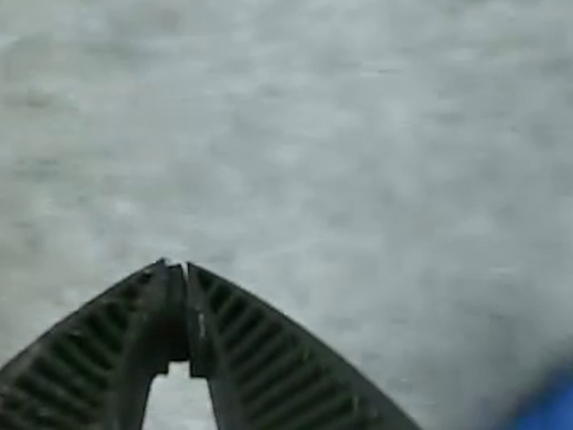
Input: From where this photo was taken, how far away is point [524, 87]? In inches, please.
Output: 9.5
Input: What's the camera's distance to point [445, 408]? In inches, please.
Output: 10.4
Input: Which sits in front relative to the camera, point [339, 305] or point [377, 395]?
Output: point [377, 395]
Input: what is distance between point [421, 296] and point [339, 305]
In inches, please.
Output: 1.1
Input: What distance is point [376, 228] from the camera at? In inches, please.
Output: 9.8
